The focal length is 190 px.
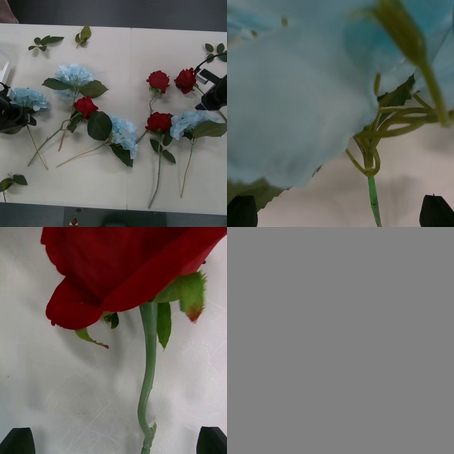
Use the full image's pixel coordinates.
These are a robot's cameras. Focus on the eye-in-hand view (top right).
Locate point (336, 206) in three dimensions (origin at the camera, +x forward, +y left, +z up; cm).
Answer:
(14.2, 0.3, -7.1)

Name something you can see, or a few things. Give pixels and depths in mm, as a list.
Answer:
- stem (374, 199): 142 mm

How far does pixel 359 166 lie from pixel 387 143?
25 millimetres

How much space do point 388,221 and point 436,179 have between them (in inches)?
2.12

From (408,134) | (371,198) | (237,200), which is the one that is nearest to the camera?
(237,200)

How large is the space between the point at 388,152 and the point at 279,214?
0.308ft

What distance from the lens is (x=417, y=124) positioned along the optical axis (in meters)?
0.115

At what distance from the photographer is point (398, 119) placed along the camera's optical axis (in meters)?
0.109

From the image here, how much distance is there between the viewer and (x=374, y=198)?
0.465ft

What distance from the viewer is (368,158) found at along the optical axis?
0.399ft

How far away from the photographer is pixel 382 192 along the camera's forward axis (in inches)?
5.51

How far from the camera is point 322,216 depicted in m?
0.145

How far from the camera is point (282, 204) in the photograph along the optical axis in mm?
136

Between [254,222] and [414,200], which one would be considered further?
[414,200]

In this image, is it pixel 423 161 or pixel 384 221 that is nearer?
pixel 423 161

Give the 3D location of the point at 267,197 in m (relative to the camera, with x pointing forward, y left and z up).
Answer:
(0.131, 0.051, -0.059)

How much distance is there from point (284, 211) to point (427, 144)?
114 millimetres

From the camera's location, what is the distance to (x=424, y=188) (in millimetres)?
143
